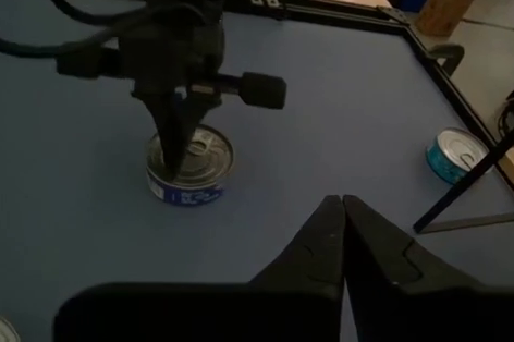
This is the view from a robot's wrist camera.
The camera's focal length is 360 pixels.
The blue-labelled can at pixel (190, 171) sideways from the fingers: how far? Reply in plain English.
Probably 12.1 cm to the left.
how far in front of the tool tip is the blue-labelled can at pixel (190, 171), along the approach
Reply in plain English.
Close to 21.5 cm.
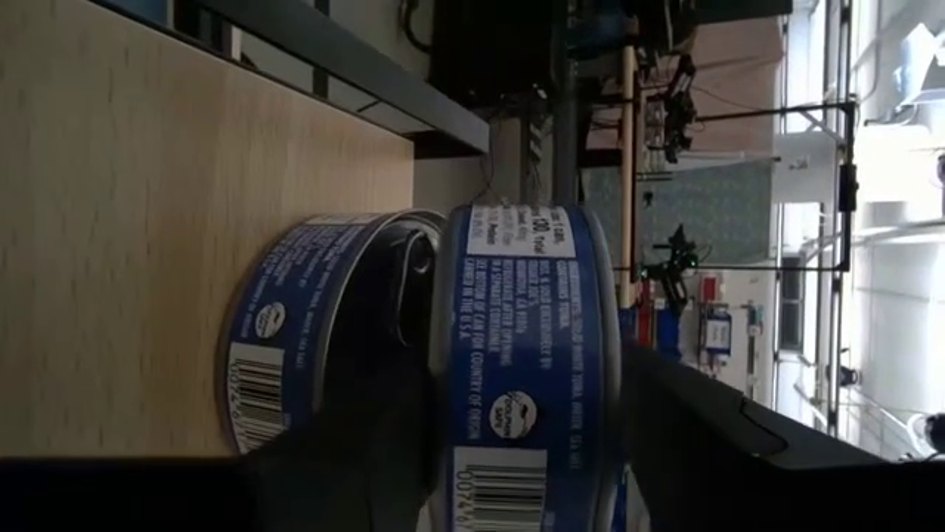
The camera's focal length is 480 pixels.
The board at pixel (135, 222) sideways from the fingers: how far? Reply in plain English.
Probably 7.9 cm to the left.
